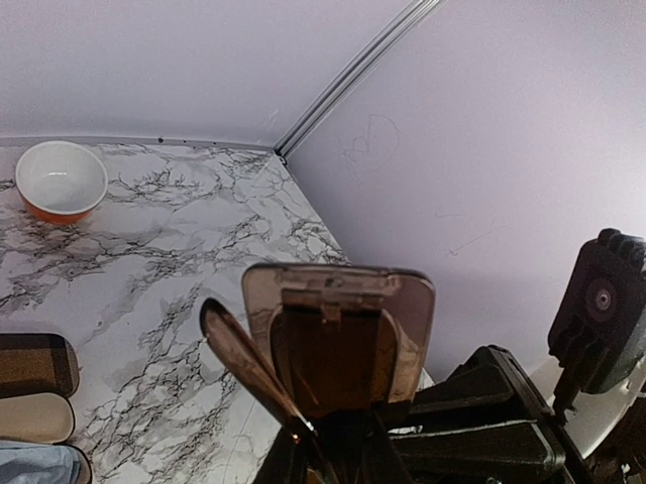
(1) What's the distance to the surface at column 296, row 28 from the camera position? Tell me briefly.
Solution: Estimated at 20.7 inches.
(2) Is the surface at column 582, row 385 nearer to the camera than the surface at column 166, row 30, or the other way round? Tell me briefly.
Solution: The surface at column 582, row 385 is closest.
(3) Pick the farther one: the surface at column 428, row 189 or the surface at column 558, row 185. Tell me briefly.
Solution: The surface at column 428, row 189 is deeper.
